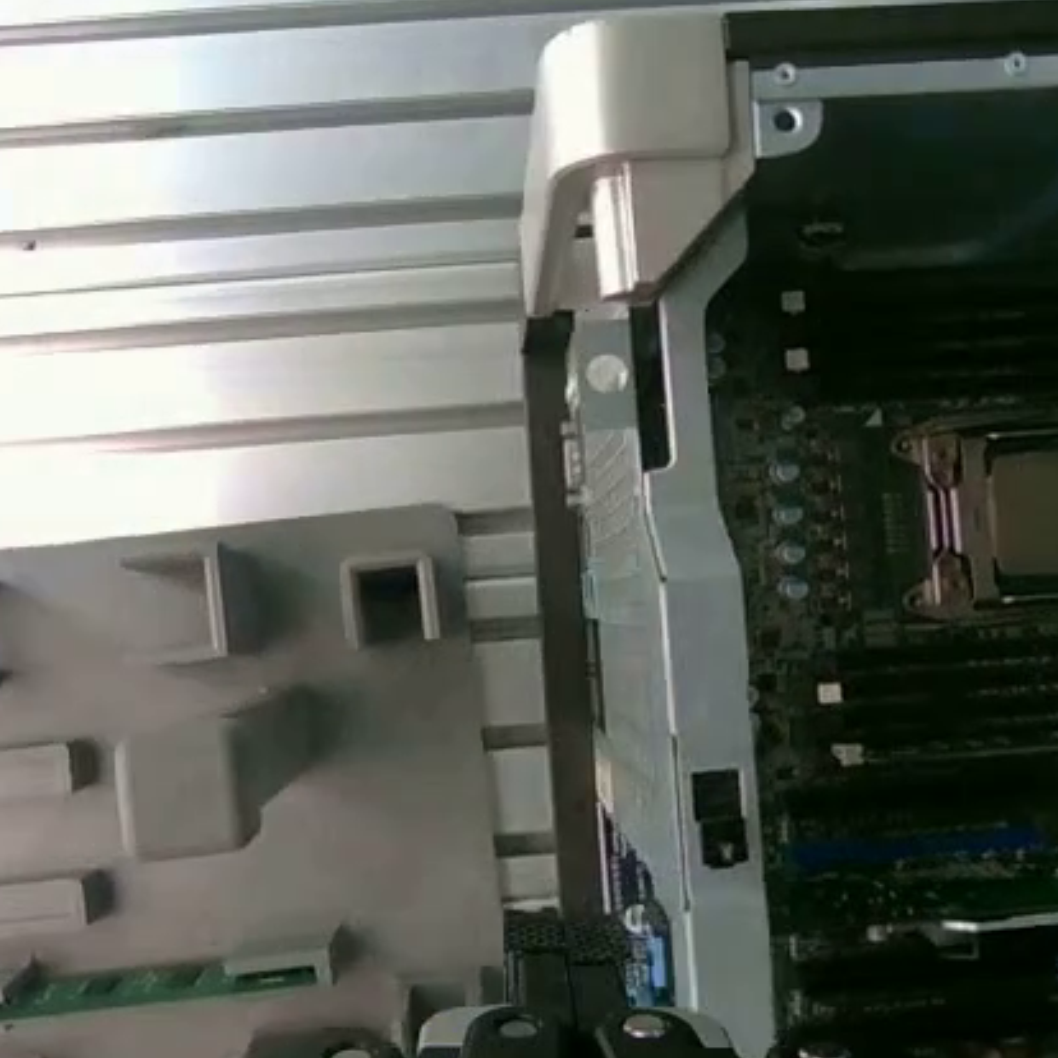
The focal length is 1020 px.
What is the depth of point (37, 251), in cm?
37.7
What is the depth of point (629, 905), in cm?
34.8
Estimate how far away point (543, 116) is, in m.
0.229
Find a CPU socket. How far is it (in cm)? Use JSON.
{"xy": [1041, 504], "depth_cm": 35.6}
